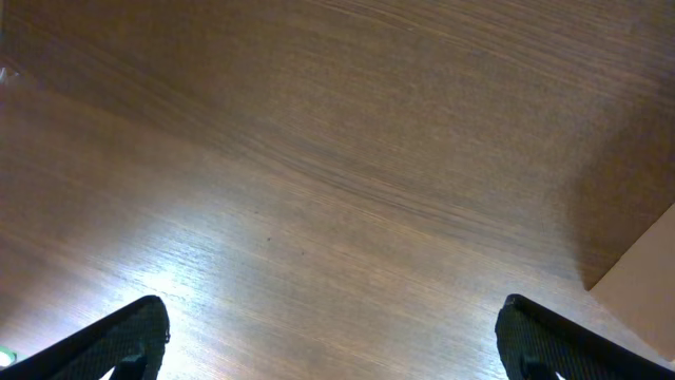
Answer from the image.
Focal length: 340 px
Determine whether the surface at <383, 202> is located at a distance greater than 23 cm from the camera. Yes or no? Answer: Yes
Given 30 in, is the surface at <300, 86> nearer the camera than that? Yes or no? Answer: Yes
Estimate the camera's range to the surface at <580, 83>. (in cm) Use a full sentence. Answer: In camera coordinates, the surface at <580, 83> has a depth of 30.4 cm.
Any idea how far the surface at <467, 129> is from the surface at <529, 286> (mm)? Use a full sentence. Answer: The distance of the surface at <467, 129> from the surface at <529, 286> is about 173 mm.
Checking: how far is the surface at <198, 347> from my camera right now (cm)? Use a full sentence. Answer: The estimated depth of the surface at <198, 347> from the camera is 42.8 cm.
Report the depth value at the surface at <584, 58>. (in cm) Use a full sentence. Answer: From the lens, the surface at <584, 58> is about 30.0 cm away.
